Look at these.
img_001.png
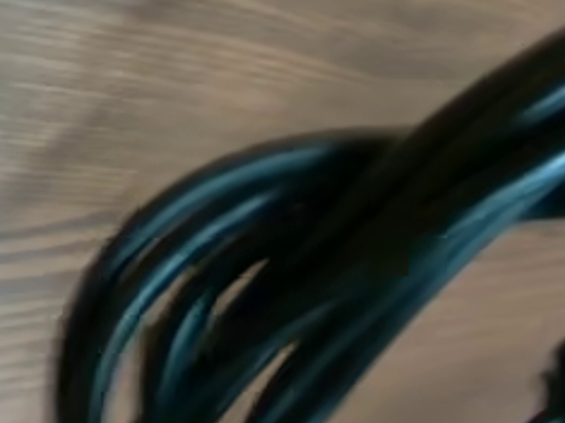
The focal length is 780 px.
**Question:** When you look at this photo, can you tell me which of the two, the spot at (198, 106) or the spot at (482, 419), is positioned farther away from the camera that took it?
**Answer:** the spot at (482, 419)

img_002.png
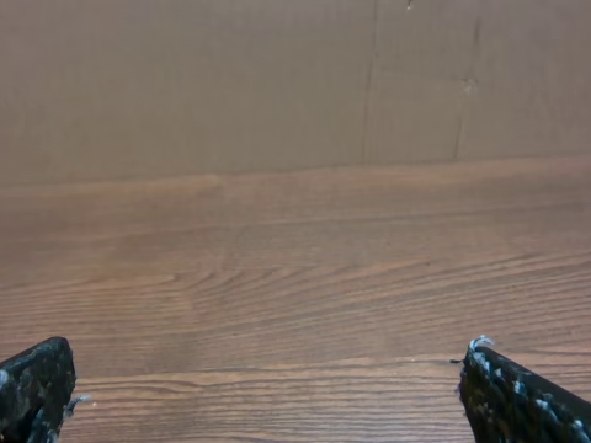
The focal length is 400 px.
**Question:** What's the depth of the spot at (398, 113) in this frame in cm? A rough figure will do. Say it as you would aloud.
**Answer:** sixty centimetres

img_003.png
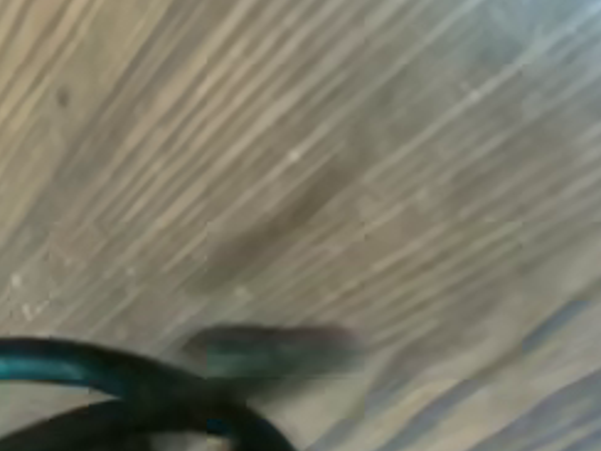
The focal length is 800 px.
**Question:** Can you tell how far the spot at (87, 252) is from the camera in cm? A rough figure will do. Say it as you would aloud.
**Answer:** twenty-three centimetres

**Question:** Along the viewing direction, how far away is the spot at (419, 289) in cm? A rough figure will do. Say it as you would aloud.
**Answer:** seventeen centimetres

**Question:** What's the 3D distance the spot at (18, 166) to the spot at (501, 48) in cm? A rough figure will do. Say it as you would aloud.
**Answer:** fifteen centimetres

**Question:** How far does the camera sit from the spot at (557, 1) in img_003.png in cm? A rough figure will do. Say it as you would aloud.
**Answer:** thirteen centimetres

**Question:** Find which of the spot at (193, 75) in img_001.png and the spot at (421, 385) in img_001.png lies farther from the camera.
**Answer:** the spot at (421, 385) in img_001.png

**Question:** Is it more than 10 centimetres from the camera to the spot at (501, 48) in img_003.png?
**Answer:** yes

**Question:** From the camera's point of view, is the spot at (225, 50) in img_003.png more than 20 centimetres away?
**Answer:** no

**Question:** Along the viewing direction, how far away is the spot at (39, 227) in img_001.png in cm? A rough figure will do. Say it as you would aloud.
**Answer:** thirty centimetres

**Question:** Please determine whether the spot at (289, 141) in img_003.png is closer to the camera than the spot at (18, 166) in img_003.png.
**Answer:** yes

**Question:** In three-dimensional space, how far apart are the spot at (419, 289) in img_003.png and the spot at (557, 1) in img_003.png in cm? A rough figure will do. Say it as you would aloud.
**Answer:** six centimetres

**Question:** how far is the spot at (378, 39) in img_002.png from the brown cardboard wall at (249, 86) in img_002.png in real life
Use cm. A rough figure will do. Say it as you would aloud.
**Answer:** nineteen centimetres

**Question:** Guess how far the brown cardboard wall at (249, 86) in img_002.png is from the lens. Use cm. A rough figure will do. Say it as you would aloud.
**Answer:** fifty-six centimetres

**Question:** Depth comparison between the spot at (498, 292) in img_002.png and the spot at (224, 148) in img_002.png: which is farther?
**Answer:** the spot at (224, 148) in img_002.png

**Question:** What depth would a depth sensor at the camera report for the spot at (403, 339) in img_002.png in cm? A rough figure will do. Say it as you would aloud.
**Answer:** thirty-two centimetres

